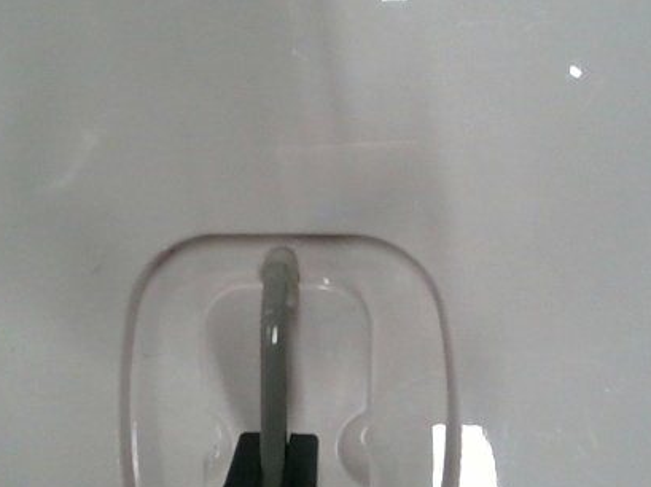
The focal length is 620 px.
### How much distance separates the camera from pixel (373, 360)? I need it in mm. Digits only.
170

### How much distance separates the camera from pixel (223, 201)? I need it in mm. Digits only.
167

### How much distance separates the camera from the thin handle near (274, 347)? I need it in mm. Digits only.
161

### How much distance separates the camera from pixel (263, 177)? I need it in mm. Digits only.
165

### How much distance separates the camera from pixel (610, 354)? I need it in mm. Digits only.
165

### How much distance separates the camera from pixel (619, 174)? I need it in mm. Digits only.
160

